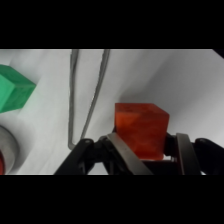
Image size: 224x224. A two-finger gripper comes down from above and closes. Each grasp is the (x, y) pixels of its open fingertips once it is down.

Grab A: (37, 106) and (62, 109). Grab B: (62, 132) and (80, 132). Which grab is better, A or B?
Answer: B

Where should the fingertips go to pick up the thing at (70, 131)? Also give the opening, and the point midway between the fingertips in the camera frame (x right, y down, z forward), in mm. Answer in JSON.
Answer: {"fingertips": [[63, 112], [80, 114]], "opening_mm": 33, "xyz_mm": [-79, 0, 234]}

